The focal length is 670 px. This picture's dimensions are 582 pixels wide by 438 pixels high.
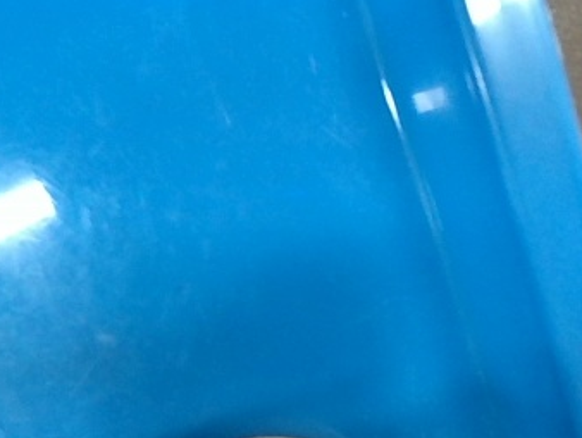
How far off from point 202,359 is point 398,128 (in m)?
0.064

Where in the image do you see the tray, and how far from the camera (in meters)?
(190,206), 0.141 meters

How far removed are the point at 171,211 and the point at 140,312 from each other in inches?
0.91

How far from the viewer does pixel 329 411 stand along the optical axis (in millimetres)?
142

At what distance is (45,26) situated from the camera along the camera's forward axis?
0.140 metres

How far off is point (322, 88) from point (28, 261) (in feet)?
0.237

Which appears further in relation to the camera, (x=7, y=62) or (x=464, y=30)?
(x=7, y=62)

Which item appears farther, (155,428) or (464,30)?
(155,428)

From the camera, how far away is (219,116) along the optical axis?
139mm

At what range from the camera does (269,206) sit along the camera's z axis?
0.139 m

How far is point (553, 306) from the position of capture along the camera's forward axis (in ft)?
0.369

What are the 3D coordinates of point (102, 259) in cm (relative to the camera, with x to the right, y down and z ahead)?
(-4.0, 0.9, 14.3)

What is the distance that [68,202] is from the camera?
142 mm

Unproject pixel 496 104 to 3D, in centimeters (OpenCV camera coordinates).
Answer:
(3.4, -1.9, 11.2)

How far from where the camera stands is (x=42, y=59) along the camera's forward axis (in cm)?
14.0

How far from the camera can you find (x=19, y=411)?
14.7 cm

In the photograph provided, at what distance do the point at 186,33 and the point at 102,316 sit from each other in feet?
0.202

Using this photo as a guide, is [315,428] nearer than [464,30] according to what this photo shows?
No
